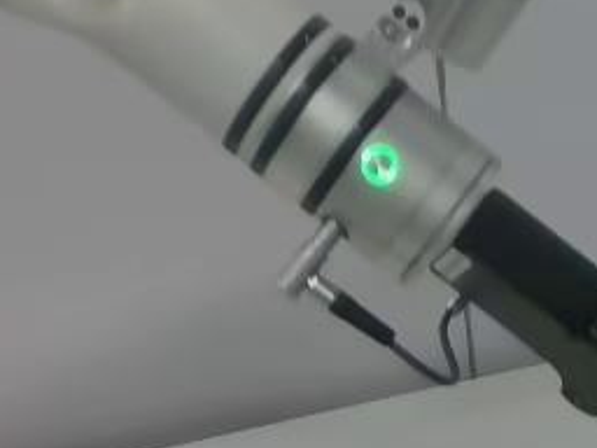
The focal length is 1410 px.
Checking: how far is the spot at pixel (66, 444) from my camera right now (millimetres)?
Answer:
811
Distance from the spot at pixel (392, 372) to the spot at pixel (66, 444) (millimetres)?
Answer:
196
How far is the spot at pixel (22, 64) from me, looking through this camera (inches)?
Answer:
29.4
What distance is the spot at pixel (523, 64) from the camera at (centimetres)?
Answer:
81.2
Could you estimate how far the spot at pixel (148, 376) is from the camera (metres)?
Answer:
0.811
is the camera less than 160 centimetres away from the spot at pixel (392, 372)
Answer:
yes
